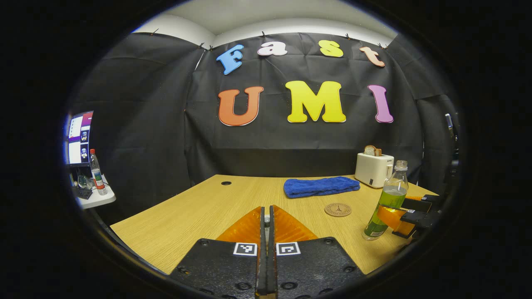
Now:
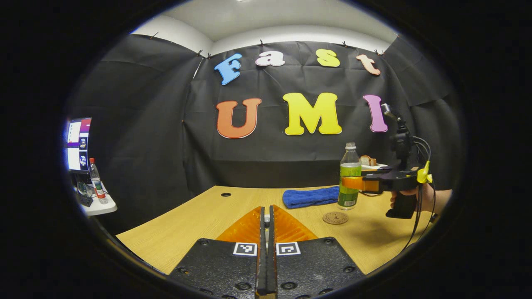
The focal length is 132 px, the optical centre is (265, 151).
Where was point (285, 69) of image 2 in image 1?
[287, 59]
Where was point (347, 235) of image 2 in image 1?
[349, 228]
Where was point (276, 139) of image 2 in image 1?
[278, 127]
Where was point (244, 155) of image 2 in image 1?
[245, 143]
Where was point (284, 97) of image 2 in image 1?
[286, 85]
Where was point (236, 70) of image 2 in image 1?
[238, 60]
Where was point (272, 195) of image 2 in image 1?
[273, 184]
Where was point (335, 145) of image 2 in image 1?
[339, 133]
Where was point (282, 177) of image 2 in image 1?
[284, 165]
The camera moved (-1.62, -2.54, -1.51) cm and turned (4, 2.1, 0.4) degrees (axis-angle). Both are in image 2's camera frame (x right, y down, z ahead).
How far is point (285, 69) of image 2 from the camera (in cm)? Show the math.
In image 1: (287, 59)
Lens distortion: too large to triangulate
Estimated depth: about 75.6 cm
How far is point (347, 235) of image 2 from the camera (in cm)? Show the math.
In image 1: (349, 228)
Lens distortion: too large to triangulate
Estimated depth: about 23.2 cm
